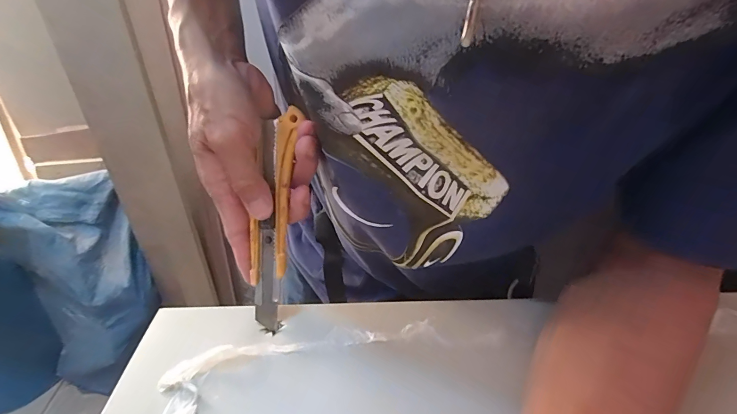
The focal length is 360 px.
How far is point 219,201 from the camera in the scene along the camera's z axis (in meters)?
0.258

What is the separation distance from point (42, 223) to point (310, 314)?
3.721ft

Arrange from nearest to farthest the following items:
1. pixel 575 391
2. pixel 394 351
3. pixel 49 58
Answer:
pixel 575 391 → pixel 394 351 → pixel 49 58

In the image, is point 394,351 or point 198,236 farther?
point 198,236

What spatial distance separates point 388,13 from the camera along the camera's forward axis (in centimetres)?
17.0

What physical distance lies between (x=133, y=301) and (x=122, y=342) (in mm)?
123

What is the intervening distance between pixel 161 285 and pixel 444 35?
1.283 metres

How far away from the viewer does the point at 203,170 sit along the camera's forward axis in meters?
0.247

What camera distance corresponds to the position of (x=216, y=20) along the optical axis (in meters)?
0.268

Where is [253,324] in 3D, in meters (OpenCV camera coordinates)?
(-0.090, 0.092, 0.281)

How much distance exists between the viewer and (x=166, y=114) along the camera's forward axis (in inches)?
39.03

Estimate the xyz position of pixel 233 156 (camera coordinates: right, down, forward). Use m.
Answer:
(-0.088, -0.033, 0.234)

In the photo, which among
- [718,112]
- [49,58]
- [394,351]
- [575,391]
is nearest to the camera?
[718,112]

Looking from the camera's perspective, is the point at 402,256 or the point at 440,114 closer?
the point at 440,114

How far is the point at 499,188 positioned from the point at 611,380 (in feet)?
0.376

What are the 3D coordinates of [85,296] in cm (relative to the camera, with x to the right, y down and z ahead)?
(-82.4, 26.1, 104.7)

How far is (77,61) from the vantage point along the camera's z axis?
2.785ft

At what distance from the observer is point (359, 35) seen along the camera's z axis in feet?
0.634

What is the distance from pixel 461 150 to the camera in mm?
201

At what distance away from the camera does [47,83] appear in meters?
1.160

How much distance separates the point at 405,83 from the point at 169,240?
3.592 ft

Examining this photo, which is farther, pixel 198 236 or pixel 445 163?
pixel 198 236

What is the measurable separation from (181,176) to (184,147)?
8.9cm
